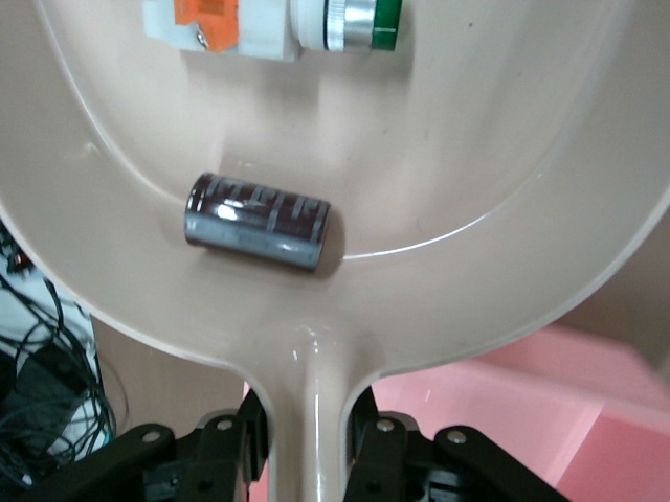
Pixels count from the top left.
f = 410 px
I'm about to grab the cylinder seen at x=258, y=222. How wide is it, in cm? 2.6 cm
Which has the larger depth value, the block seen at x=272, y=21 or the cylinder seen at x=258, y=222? the cylinder
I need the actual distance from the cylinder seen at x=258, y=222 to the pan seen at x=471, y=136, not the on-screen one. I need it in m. 0.084 m
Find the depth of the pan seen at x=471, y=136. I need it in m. 0.146 m
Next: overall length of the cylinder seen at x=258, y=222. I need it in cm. 5.2 cm
